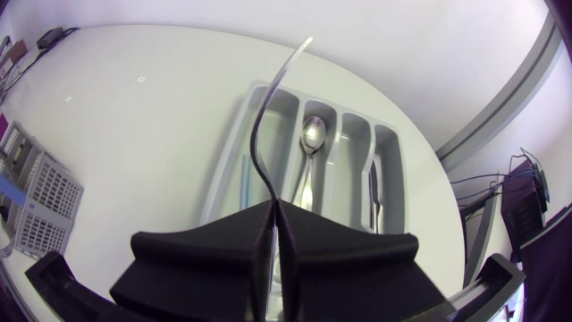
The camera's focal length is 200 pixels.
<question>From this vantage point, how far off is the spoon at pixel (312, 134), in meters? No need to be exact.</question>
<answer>0.34 m</answer>
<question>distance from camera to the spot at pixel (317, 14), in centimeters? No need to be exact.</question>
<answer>43 cm</answer>
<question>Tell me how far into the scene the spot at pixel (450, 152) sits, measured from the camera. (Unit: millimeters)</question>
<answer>401 mm</answer>
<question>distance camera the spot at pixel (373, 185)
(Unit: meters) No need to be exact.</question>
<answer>0.32 m</answer>
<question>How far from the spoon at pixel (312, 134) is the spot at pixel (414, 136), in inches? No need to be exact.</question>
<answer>12 in</answer>
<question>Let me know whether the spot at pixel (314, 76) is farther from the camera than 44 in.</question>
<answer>no</answer>
